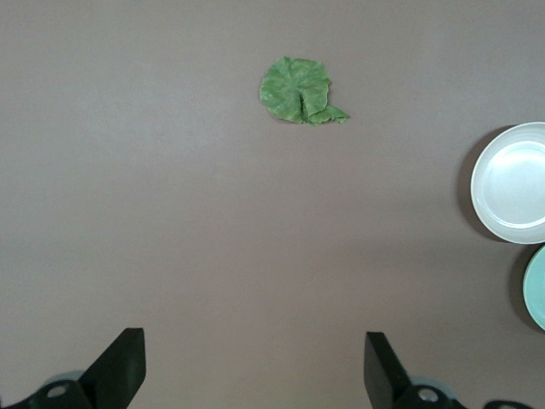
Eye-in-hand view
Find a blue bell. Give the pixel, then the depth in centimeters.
No blue bell visible.
